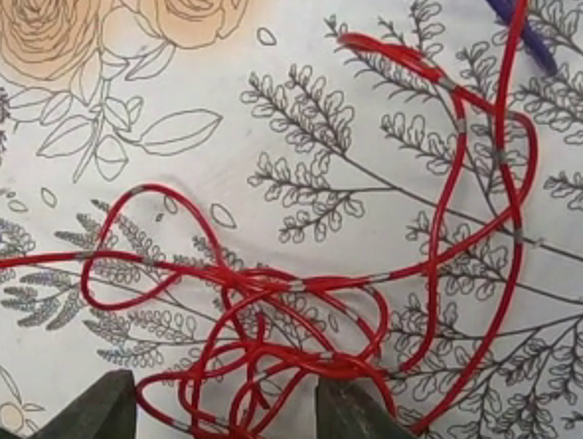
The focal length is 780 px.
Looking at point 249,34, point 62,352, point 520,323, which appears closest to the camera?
point 520,323

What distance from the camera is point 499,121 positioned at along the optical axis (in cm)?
13.9

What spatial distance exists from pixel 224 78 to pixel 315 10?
0.023 metres

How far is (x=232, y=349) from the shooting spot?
0.531 ft

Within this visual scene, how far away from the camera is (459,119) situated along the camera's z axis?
0.142 metres

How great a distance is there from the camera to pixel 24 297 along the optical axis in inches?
7.34

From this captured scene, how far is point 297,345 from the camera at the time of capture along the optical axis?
0.156 meters

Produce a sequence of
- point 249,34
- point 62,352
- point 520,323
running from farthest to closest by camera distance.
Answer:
point 62,352
point 249,34
point 520,323

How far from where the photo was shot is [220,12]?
0.161m

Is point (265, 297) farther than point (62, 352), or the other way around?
point (62, 352)

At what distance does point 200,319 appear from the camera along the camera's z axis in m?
0.166

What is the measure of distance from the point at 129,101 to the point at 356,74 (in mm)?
52

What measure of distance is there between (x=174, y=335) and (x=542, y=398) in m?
0.077

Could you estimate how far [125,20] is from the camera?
0.171 meters

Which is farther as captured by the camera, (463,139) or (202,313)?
(202,313)

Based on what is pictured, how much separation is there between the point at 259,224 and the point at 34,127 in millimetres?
64

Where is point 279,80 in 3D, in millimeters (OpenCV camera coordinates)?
(-3, -27, 156)

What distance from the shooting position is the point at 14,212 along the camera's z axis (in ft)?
0.613

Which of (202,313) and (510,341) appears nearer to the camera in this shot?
(510,341)

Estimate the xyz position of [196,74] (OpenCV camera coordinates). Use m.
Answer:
(-0.020, -0.030, 0.164)

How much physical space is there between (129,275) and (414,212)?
2.61 inches

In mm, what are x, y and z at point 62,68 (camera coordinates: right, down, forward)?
(-53, -35, 179)

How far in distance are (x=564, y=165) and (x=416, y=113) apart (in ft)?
0.089
